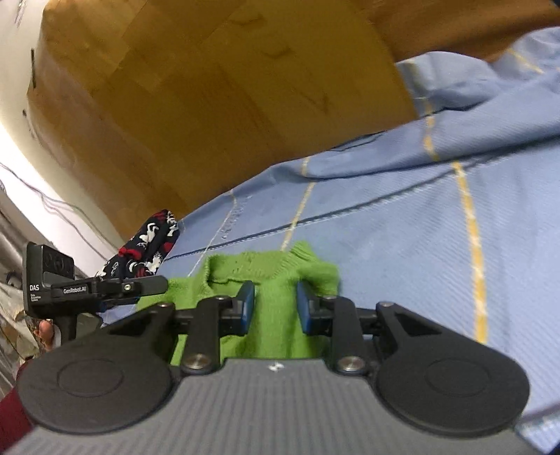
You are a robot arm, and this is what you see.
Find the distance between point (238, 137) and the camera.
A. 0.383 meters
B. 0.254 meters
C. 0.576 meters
A
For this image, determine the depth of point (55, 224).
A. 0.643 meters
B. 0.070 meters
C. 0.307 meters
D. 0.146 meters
A
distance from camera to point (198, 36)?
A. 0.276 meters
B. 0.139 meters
A
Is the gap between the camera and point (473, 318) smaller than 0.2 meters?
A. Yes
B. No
A
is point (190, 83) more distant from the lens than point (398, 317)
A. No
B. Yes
B
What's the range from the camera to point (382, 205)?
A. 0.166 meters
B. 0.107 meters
A
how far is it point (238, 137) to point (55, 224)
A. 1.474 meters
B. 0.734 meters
B
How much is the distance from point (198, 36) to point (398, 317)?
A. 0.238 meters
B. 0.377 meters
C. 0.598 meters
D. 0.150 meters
B
